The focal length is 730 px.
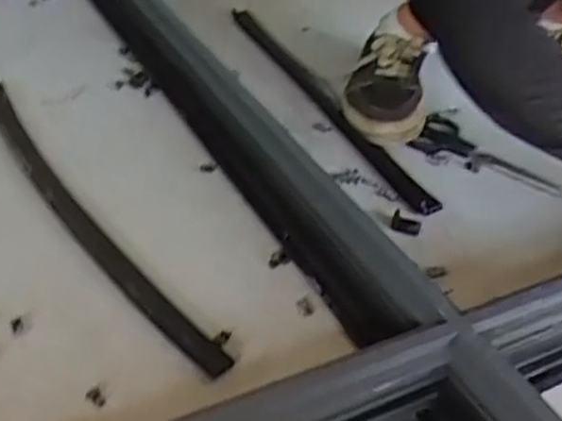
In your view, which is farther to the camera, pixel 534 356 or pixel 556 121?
pixel 556 121

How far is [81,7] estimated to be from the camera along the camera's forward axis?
47.21 inches

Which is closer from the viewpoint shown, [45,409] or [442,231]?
[45,409]

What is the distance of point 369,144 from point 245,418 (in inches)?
18.88

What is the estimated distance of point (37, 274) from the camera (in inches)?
27.12

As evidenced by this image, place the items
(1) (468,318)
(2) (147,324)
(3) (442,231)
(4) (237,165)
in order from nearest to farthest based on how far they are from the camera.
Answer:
(1) (468,318) < (2) (147,324) < (3) (442,231) < (4) (237,165)

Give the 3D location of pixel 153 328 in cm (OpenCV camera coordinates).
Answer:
(-11.2, 10.3, 63.9)

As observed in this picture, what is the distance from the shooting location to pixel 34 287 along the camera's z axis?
26.40 inches

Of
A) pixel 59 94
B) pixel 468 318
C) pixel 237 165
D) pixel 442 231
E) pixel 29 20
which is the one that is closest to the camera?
pixel 468 318

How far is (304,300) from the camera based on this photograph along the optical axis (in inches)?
27.06

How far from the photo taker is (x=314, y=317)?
26.41 inches

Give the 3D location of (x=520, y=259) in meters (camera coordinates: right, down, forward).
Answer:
(0.247, 0.050, 0.758)

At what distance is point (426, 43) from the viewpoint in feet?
2.970

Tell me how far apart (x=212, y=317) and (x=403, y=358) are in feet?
0.616

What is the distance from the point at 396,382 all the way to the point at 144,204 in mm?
356

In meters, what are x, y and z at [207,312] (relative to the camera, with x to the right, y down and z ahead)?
(-0.066, 0.092, 0.657)

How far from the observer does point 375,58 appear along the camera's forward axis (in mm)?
929

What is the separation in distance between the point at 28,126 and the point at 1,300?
0.306 m

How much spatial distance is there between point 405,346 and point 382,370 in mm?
28

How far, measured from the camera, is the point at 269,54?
1108mm

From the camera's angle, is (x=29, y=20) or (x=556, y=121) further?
(x=29, y=20)

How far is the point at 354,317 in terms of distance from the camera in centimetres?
65.7

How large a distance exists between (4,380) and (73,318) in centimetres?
7.9
